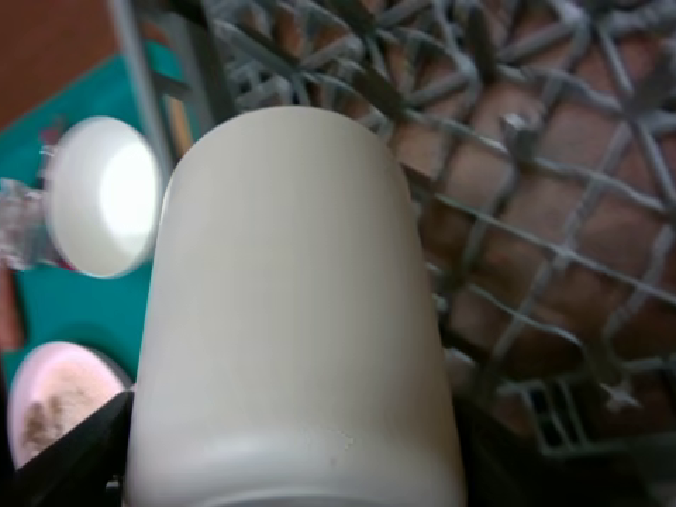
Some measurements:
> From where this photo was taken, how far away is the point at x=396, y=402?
2.9 in
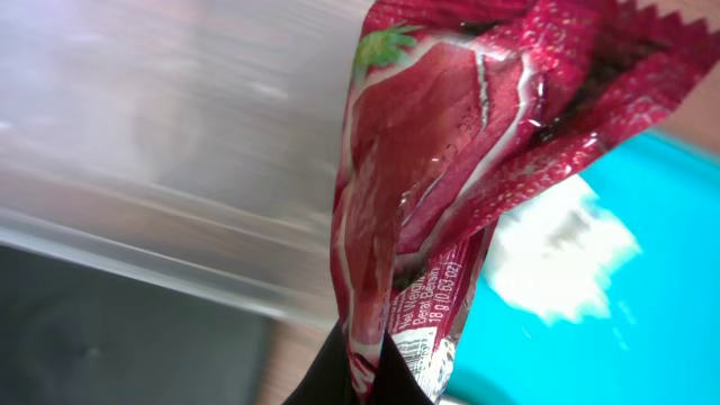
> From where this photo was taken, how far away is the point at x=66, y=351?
10.5 in
